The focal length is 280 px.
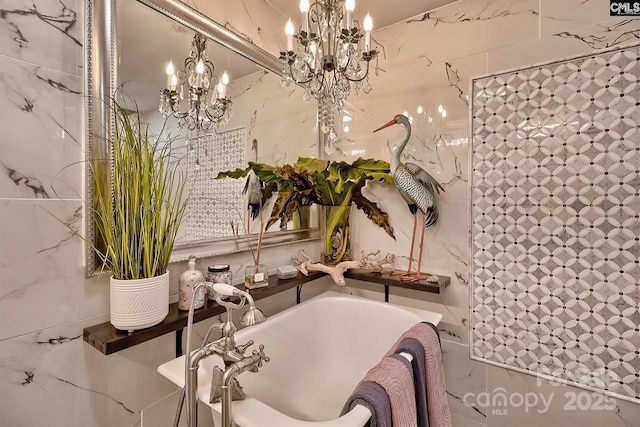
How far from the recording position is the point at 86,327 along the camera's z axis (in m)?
0.97

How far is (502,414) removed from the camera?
158cm

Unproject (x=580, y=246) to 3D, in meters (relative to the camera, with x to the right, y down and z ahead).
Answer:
(1.28, 0.16, 1.39)

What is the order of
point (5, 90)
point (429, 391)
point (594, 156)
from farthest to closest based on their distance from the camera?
1. point (594, 156)
2. point (429, 391)
3. point (5, 90)

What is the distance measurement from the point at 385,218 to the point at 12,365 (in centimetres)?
164

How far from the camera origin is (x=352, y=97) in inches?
82.4

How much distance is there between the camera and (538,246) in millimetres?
1487

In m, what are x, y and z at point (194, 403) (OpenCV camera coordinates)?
(-0.38, 0.58, 0.86)

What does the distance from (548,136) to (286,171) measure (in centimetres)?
138

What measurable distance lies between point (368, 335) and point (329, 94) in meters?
1.33

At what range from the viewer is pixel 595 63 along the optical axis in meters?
1.35

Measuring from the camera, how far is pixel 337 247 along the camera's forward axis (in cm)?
204

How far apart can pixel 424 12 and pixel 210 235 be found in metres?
1.88

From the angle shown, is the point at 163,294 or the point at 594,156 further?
the point at 594,156

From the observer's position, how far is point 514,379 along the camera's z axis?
1.56 m

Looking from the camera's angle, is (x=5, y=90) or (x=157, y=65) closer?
(x=5, y=90)

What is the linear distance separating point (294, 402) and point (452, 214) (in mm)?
1367

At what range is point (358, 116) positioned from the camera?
6.77 feet

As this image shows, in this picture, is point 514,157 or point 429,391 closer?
point 429,391

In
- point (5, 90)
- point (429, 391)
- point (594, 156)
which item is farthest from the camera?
point (594, 156)

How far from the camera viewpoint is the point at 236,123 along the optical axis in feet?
5.08

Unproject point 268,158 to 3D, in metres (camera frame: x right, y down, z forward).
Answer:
(-0.32, -0.35, 1.78)

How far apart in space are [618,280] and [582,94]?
898mm
